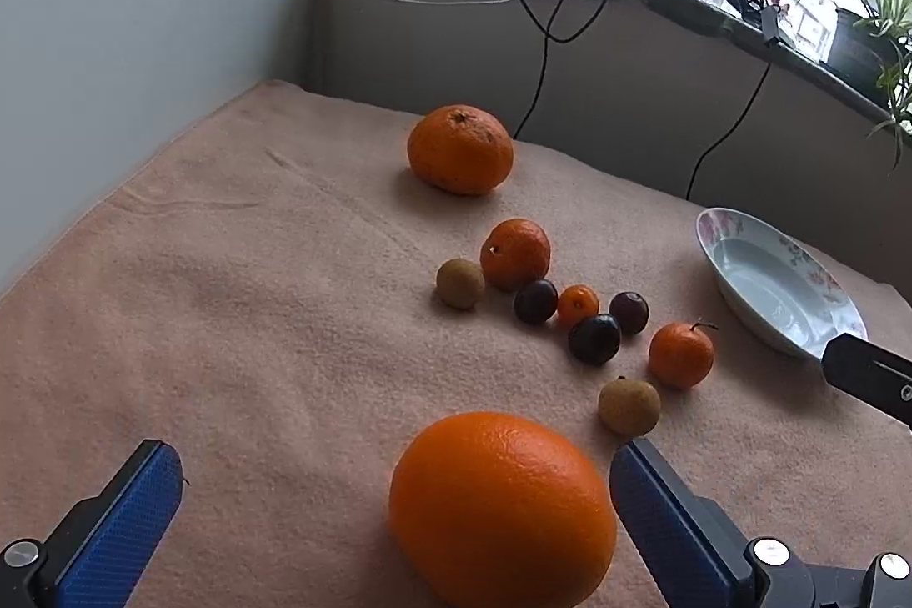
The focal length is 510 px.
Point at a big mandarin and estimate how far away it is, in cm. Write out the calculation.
Pixel: (459, 150)
Opposite edges: (412, 128), (510, 172)
Size in the image = √((510 − 412)² + (172 − 128)²) = 107 px
Physical size ≈ 7.4 cm
Distance from the camera = focal length × physical size ÷ size in the image = 510 × 7.4 ÷ 107 = 35.3 cm
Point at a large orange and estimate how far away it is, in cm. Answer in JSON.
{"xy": [503, 516], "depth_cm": 12.4}
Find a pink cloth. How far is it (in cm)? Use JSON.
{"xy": [238, 342], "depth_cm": 22.1}
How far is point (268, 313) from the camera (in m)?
0.238
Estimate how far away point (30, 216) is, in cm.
20.7
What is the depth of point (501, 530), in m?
0.123
